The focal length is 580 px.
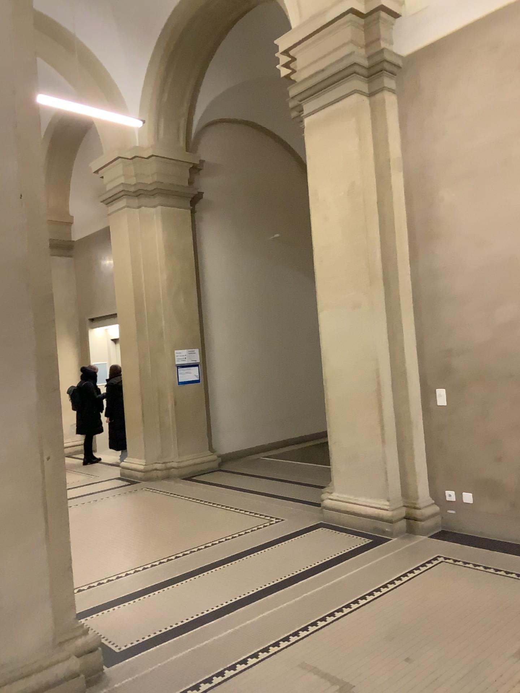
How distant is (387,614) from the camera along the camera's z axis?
3.48 m

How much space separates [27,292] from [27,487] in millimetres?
981

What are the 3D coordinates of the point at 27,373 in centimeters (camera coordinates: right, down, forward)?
(-117, 17, 290)

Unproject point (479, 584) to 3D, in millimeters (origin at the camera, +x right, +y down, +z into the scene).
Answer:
(1460, 1627, 3809)

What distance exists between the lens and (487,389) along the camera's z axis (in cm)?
470

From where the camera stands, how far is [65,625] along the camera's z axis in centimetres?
300

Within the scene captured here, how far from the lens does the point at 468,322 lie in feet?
15.8

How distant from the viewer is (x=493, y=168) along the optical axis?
4.63 m

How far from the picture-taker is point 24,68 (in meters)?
3.10

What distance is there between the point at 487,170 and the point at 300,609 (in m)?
3.61

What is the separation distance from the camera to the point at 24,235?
2934 mm

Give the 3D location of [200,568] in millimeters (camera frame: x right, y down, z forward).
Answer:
(-453, 1782, 4465)

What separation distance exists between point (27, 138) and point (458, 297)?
3.51 m

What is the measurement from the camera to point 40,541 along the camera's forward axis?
291 cm

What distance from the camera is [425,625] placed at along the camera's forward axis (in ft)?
10.9

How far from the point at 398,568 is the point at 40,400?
110 inches

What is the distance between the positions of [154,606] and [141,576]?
0.57m
